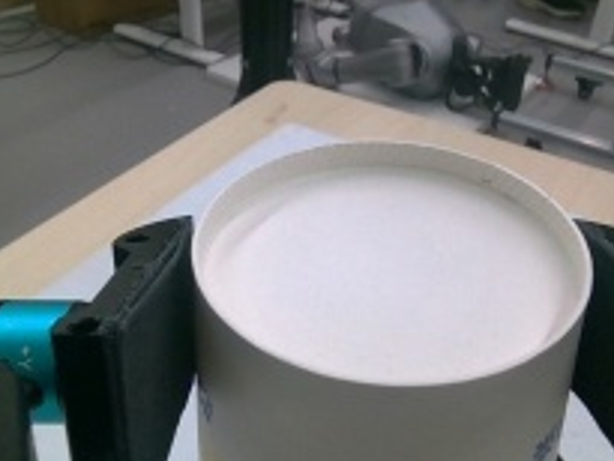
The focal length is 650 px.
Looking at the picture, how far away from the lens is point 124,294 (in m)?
0.081

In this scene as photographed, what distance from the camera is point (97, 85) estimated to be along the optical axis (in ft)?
6.759

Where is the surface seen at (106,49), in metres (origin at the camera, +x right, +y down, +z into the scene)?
(-0.688, -0.621, 2.278)

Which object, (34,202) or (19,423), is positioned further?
(34,202)

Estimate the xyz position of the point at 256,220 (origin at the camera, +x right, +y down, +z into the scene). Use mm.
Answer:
(-8, -2, 102)

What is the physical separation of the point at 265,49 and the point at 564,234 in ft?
4.406

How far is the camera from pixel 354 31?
2.037 meters

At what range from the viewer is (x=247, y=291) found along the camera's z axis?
90 mm

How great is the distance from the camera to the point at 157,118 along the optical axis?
1896 millimetres

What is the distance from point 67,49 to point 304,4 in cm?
93.9

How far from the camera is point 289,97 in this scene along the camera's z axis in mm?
626

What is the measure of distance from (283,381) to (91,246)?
0.367 metres

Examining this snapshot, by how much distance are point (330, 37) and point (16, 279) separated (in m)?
2.129

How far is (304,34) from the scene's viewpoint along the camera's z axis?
7.871 ft

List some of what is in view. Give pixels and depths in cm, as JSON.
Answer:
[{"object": "upside-down white paper cup", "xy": [390, 291], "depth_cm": 9.0}]

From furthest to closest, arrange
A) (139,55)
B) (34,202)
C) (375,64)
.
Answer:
(139,55) > (375,64) > (34,202)

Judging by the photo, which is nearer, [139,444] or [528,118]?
[139,444]

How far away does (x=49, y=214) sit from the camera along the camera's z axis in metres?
1.497
